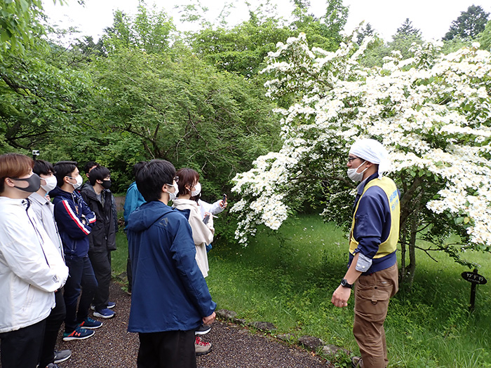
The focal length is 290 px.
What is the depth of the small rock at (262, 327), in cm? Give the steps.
Edge pixels: (249, 325), (275, 327)
Real size ~ 32.4 cm
Size in pixels = sqrt((275 - 249)**2 + (327 - 325)**2) = 26 px
Distance = focal length * real size / size in pixels = 290 * 32.4 / 26 = 361.4 cm
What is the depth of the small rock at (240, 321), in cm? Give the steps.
Edge pixels: (233, 320), (246, 322)
Real size ~ 16.6 cm
Size in pixels = sqrt((246 - 233)**2 + (322 - 320)**2) = 13 px
Distance = focal length * real size / size in pixels = 290 * 16.6 / 13 = 370.3 cm
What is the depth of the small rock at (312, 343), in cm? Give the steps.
Edge pixels: (297, 340), (323, 345)
Real size ~ 28.3 cm
Size in pixels = sqrt((323 - 297)**2 + (345 - 340)**2) = 26 px
Distance = focal length * real size / size in pixels = 290 * 28.3 / 26 = 315.7 cm
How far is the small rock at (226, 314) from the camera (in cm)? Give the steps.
Edge pixels: (215, 312), (236, 316)
Real size ~ 27.8 cm
Size in pixels = sqrt((236 - 215)**2 + (316 - 312)**2) = 21 px
Distance = focal length * real size / size in pixels = 290 * 27.8 / 21 = 383.9 cm
